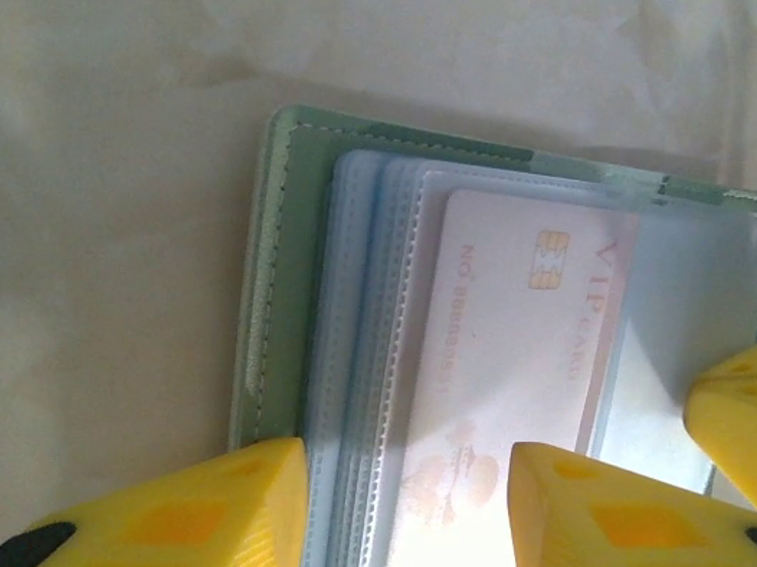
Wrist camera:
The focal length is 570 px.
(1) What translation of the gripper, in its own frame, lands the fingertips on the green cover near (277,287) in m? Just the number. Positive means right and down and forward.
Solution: [-0.021, -0.029, +0.010]
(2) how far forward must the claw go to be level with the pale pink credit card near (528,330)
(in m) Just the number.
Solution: 0.026
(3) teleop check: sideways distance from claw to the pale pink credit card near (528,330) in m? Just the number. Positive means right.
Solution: +0.024
